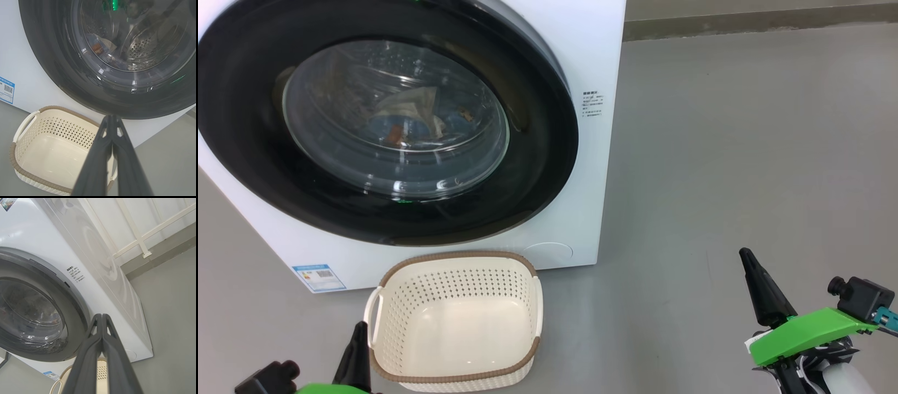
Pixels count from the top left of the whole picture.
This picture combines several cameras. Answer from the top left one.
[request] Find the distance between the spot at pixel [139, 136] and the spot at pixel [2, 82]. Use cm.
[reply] 51 cm
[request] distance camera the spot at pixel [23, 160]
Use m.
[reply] 0.44 m
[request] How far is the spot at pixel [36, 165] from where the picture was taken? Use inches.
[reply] 18 in
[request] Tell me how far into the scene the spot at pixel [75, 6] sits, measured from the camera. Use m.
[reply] 0.29 m
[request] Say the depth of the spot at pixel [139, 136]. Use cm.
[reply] 52 cm
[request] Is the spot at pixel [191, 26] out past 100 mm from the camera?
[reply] yes
